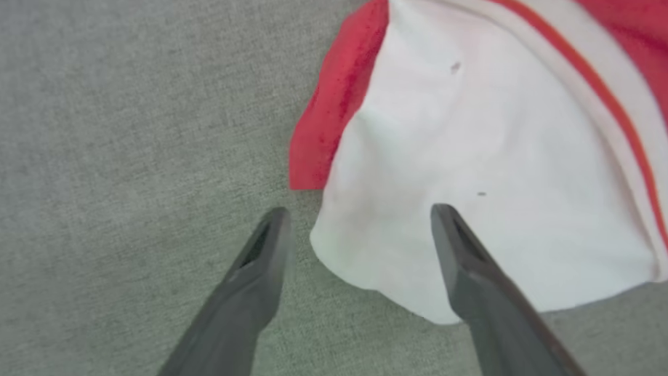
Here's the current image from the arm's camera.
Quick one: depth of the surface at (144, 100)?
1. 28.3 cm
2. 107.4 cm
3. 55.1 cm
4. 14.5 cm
4
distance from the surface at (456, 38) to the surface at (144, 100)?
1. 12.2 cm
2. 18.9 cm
1
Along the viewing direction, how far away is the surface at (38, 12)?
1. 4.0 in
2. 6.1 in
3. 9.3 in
2
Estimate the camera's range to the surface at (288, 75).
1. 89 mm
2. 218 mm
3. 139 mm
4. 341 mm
3
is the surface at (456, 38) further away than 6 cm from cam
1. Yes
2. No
1
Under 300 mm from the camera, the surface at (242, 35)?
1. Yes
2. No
1
